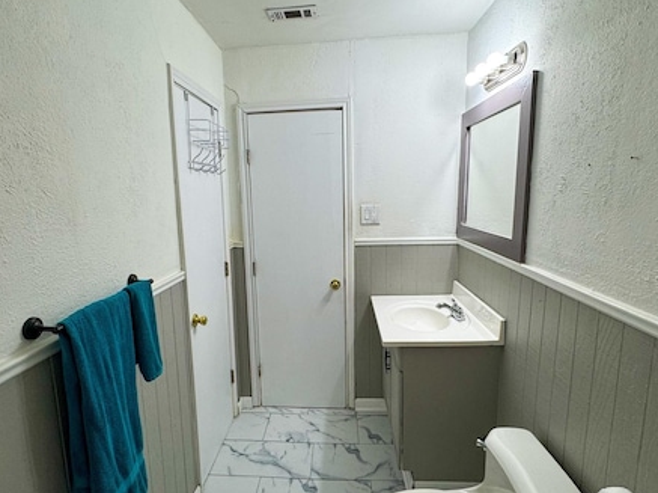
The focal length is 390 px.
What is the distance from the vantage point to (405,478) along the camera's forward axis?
193 cm

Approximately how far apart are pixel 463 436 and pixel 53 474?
1.65 metres

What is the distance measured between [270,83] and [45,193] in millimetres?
1739

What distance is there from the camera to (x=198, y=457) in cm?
186

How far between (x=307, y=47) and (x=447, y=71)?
84cm

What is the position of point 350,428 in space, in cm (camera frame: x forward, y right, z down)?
(242, 13, 115)

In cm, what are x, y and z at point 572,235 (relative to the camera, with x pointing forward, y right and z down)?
(124, 75, -3)

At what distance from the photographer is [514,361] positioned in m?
1.64

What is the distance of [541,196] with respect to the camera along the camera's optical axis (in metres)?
1.43

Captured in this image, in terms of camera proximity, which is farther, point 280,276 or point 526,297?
point 280,276

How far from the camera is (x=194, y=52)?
1.92m

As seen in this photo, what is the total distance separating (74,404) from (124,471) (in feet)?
0.88

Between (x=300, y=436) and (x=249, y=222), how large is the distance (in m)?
1.37

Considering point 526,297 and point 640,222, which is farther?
point 526,297

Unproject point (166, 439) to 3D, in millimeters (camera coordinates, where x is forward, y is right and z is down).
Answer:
(1502, -657, 778)

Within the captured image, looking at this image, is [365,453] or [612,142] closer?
[612,142]

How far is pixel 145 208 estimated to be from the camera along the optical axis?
1393 millimetres

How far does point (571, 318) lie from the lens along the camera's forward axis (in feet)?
4.00

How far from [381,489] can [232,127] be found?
7.24ft

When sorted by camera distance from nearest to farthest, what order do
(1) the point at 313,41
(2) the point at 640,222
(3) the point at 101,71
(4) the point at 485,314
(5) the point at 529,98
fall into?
1. (2) the point at 640,222
2. (3) the point at 101,71
3. (5) the point at 529,98
4. (4) the point at 485,314
5. (1) the point at 313,41

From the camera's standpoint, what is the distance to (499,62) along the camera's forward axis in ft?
5.56

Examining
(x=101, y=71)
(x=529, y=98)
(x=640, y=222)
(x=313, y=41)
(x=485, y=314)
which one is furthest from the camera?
(x=313, y=41)

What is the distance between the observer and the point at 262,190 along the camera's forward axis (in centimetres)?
244
